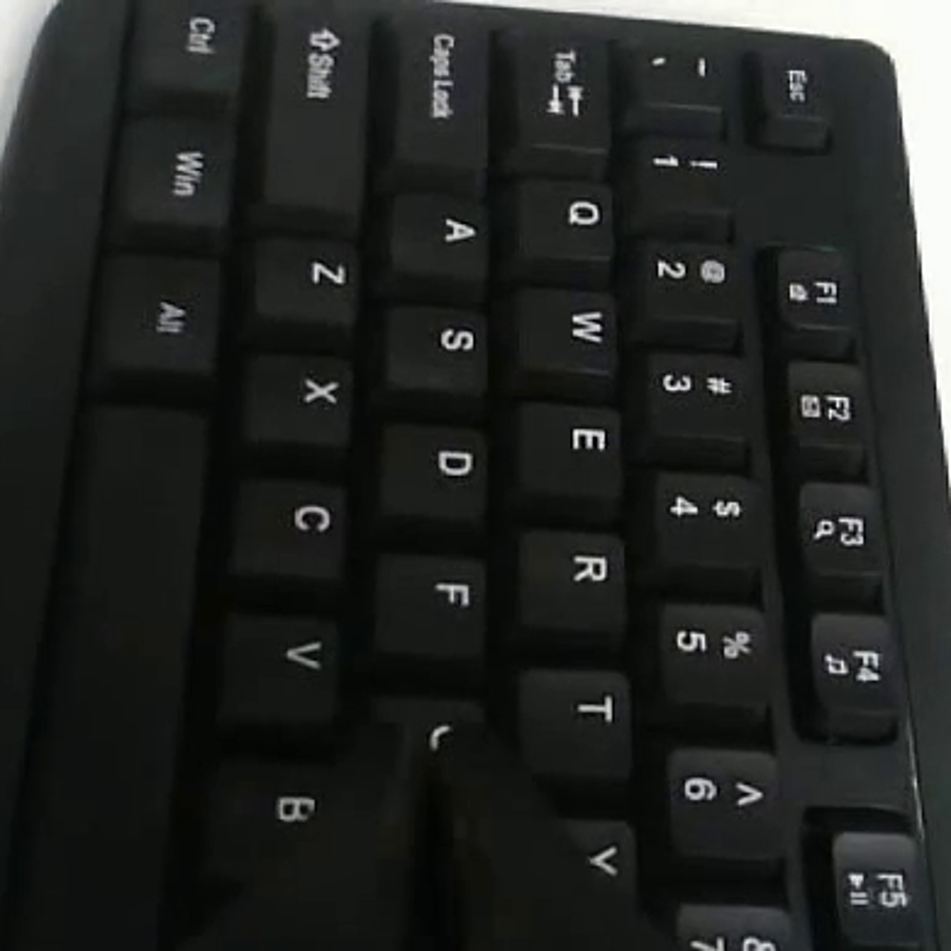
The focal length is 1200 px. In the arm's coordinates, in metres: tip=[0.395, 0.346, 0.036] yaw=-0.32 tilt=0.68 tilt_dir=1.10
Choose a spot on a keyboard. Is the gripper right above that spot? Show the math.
Keyboard: at (440, 366)
Spot straight below the gripper: (392, 880)
Gap right in the image ~ 0.005 m
Gap up in the image ~ 0.070 m
Image right, in the arm's axes = (cos(yaw), sin(yaw)) = (cos(-0.32), sin(-0.32)) = (0.949, -0.315)
Image up, in the arm's axes = (-sin(yaw), cos(yaw)) = (0.315, 0.949)
Move = gap right * image right + gap up * image up = 0.005 * (0.949, -0.315) + 0.070 * (0.315, 0.949) = (0.027, 0.065) m
New position = tip + move = (0.395, 0.346) + (0.027, 0.065) = (0.422, 0.411) m
Length of the move = sqrt(0.027**2 + 0.065**2) = 0.070 m
Lined up (within 0.02 m)? 0.070 >= 0.02, so no
